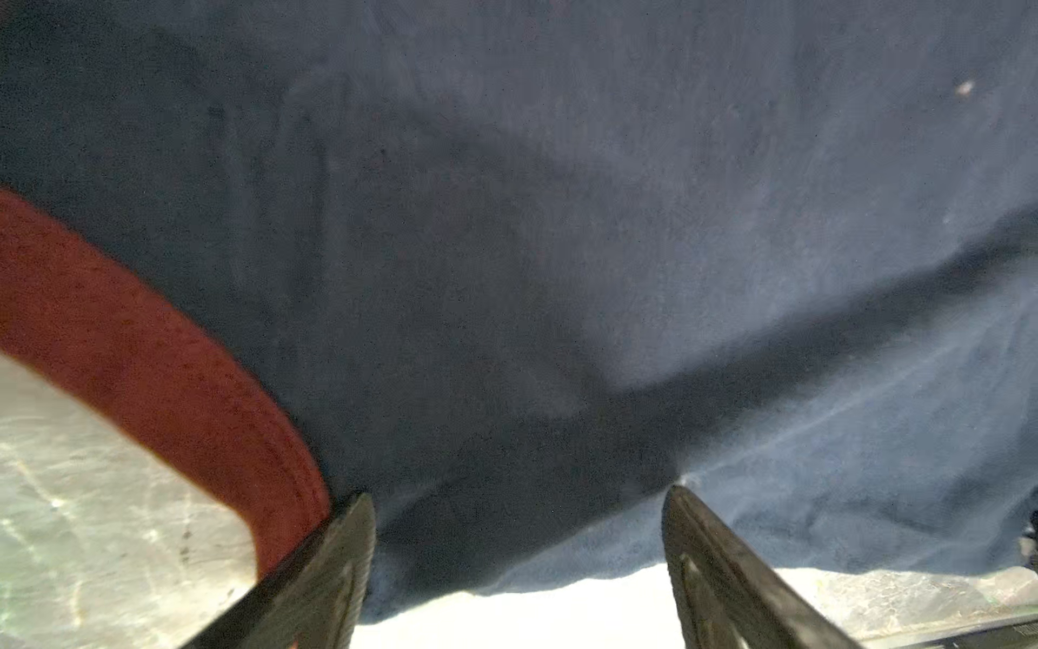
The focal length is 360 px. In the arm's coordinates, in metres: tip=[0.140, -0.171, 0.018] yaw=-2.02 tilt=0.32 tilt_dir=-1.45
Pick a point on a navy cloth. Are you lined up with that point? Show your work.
Navy cloth: at (581, 253)
Spot straight below the gripper: (504, 492)
Gap right in the picture ≈ 0.018 m
Gap up in the picture ≈ 0.063 m
Picture right, in the arm's axes = (cos(yaw), sin(yaw)) = (cos(-2.02), sin(-2.02)) = (-0.434, -0.901)
Picture up, in the arm's axes = (-sin(yaw), cos(yaw)) = (0.901, -0.434)
Move = gap right · picture right + gap up · picture up = 0.018 · (-0.434, -0.901) + 0.063 · (0.901, -0.434) = (0.049, -0.044) m
Target = tip + move = (0.140, -0.171) + (0.049, -0.044) = (0.189, -0.215) m
Length of the move = √(0.049² + (-0.044)²) = 0.066 m
Lined up (within 0.02 m)? 0.066 ≥ 0.02, so no
